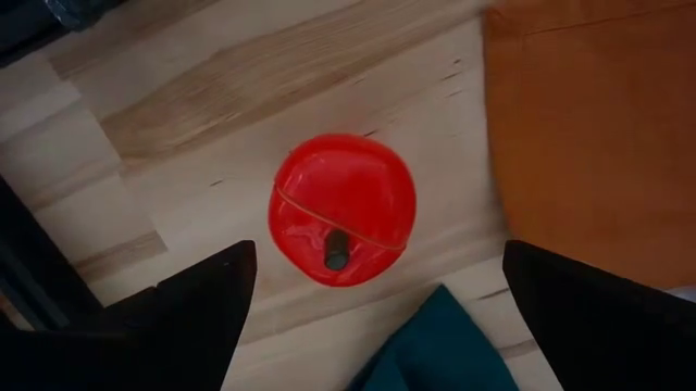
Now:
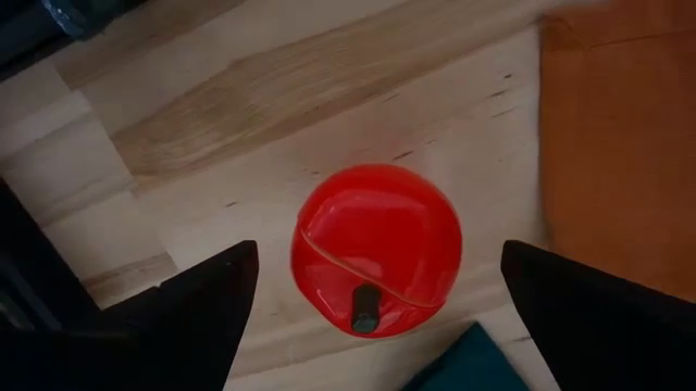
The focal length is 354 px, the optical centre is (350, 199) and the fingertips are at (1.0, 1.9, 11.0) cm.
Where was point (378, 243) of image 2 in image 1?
[345, 196]
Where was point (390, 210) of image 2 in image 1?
[355, 167]
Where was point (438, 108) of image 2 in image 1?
[399, 90]
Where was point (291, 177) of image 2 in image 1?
[271, 156]
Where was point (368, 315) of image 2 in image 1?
[338, 253]
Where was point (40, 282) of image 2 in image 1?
[34, 264]
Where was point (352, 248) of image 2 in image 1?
[323, 200]
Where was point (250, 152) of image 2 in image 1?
[233, 134]
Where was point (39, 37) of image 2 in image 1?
[39, 26]
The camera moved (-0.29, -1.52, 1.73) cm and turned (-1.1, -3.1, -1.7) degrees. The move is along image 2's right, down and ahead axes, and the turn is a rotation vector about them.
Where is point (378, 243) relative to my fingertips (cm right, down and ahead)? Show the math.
In image 1: (345, 196)
Lens distortion: small
With the camera's turn undone = (345, 196) rotated by (1.1, 3.1, 1.7) degrees = (364, 189)
Disparity in y = 189 - 243 = -54 px
Pixels from centre = 189 - 199 = -10 px
Depth = (focal length * move down - pixels from centre * move ahead) / disparity = (354 * (-1.52) - (-10) * 1.73) / (-54) = (-538.08 - (-17.3)) / (-54) = -520.78 / (-54) = 9.6 cm
Right of the camera = (x - centre x) * depth / focal length = (378 - 350) * 9.6 / 354 = 0.8 cm
Down from the camera = (y - centre y) * depth / focal length = (243 - 199) * 9.6 / 354 = 1.2 cm
Offset = (right, down, depth) - fingertips = (0.8, 1.2, 9.6) - (1.0, 1.9, 11.0) = (-0.2, -0.7, -1.4) cm
Would the fingertips close on that exact spot? maybe
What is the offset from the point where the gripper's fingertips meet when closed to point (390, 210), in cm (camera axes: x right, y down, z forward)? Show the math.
In image 1: (355, 167)
Lens distortion: small
With the camera's turn undone = (355, 167) rotated by (1.1, 3.1, 1.7) degrees = (375, 161)
Disparity in y = 161 - 210 = -49 px
Pixels from centre = 161 - 199 = -38 px
Depth = (focal length * move down - pixels from centre * move ahead) / disparity = (354 * (-1.52) - (-38) * 1.73) / (-49) = (-538.08 - (-65.74)) / (-49) = -472.34 / (-49) = 9.6 cm
Right of the camera = (x - centre x) * depth / focal length = (390 - 350) * 9.6 / 354 = 1.1 cm
Down from the camera = (y - centre y) * depth / focal length = (210 - 199) * 9.6 / 354 = 0.3 cm
Offset = (right, down, depth) - fingertips = (1.1, 0.3, 9.6) - (1.0, 1.9, 11.0) = (0.1, -1.6, -1.4) cm
Would the fingertips close on that exact spot? no
